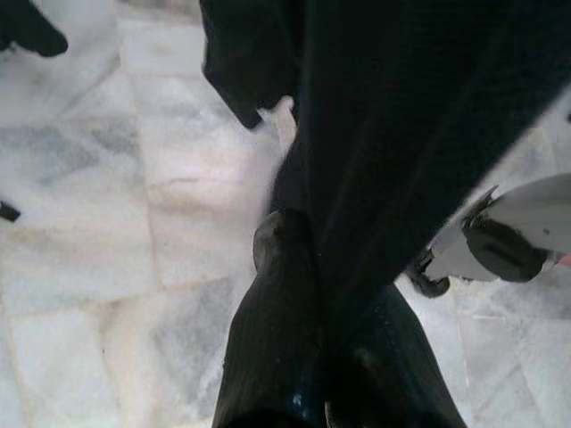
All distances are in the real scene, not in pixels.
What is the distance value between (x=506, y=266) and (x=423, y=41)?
0.338 meters

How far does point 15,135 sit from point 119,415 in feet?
1.784

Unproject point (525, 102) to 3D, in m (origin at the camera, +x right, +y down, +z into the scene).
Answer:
(0.041, -0.019, 0.061)

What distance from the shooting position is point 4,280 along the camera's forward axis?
621 mm

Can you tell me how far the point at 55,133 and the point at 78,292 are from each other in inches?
11.95

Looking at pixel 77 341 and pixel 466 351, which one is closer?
pixel 77 341

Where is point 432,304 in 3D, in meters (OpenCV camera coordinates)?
(0.291, 0.181, 0.716)

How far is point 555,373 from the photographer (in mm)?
762

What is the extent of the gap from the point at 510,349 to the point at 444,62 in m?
0.869

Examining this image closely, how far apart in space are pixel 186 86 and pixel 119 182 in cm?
23.3

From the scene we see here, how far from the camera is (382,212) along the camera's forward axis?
0.091 metres

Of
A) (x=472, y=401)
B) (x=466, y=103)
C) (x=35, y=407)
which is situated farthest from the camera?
(x=472, y=401)

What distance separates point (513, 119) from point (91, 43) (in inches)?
33.79

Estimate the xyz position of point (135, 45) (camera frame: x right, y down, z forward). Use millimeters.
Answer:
(-312, -347, 730)

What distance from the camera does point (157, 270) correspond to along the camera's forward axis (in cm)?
65.6

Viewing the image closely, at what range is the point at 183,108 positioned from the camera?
71.5 cm

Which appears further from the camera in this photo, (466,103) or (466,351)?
(466,351)

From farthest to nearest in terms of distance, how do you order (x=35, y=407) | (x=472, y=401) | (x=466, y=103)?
(x=472, y=401) > (x=35, y=407) > (x=466, y=103)

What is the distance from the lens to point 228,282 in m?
0.667

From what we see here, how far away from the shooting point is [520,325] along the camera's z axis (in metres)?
0.762

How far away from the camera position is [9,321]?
61.1cm

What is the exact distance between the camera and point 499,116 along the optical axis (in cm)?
6.6
